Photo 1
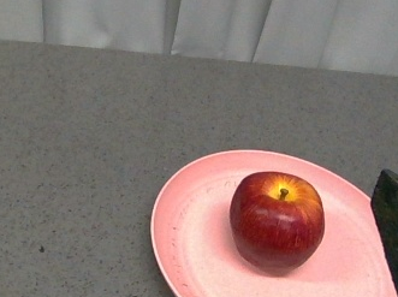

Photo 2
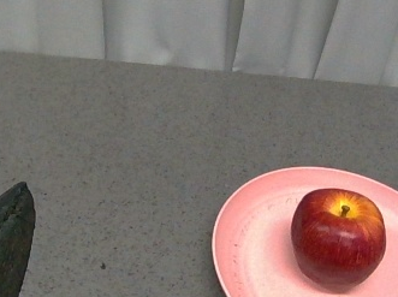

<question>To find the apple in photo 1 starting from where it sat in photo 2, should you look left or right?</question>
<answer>Left</answer>
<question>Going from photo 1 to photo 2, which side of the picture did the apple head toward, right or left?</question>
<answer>Right</answer>
